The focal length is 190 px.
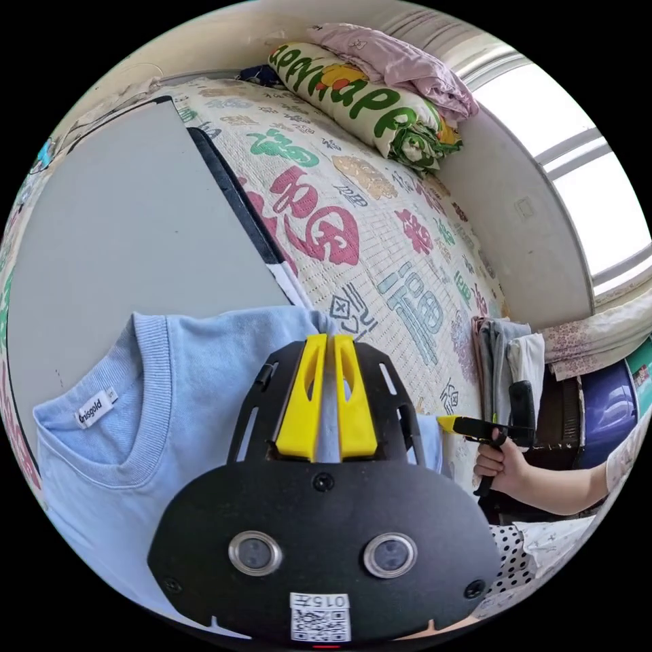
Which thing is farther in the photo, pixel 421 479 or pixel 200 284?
pixel 200 284

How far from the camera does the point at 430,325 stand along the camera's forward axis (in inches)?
13.86

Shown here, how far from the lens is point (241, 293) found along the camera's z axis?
172mm

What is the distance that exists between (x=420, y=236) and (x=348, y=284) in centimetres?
35.3

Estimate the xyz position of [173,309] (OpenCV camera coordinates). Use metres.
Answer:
(-0.145, -0.021, 0.139)

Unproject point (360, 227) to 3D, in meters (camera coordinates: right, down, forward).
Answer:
(0.058, -0.201, 0.330)

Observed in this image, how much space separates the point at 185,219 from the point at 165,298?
4.32 inches

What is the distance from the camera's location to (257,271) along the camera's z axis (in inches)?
7.45

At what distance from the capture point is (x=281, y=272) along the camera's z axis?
0.208 metres

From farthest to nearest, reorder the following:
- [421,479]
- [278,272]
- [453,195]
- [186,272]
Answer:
[453,195], [278,272], [186,272], [421,479]

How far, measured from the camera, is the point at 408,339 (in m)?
0.304

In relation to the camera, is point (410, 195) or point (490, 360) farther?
point (410, 195)

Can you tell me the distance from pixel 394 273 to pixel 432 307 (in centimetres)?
12.2

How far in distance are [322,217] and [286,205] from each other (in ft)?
0.211

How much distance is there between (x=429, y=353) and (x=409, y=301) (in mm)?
105

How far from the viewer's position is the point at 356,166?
44.3cm

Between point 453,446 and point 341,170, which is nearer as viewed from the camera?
point 453,446

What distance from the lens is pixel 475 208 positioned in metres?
0.890

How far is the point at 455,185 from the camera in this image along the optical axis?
902mm

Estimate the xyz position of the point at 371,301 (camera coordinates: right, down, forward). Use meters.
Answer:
(0.062, -0.047, 0.285)

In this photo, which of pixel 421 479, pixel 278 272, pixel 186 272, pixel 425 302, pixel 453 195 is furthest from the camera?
pixel 453 195

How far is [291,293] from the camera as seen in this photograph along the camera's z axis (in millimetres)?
206

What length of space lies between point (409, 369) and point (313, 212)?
0.301 m
